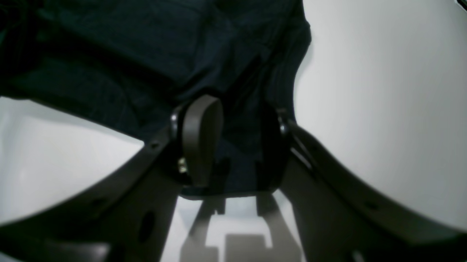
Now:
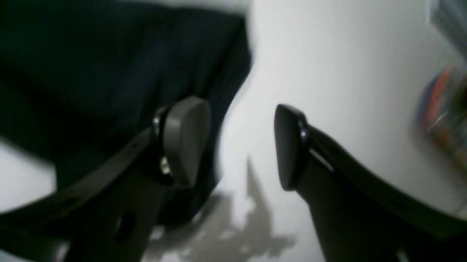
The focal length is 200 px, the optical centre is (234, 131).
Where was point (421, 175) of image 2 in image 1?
out of view
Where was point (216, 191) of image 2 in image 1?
hidden
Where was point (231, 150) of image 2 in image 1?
[308, 118]
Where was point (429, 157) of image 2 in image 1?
out of view
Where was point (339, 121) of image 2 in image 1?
[417, 83]
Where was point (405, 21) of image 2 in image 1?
out of view
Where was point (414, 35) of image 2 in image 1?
out of view
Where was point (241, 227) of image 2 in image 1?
hidden
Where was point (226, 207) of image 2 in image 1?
hidden
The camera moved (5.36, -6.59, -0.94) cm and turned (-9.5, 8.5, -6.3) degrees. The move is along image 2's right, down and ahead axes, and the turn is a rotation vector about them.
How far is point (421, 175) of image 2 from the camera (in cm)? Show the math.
Match in image 1: out of view, so can't triangulate
Depth by eye ≈ 31.7 cm
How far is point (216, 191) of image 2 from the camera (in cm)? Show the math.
Match in image 1: hidden, so can't triangulate
Depth by eye ≈ 22.0 cm
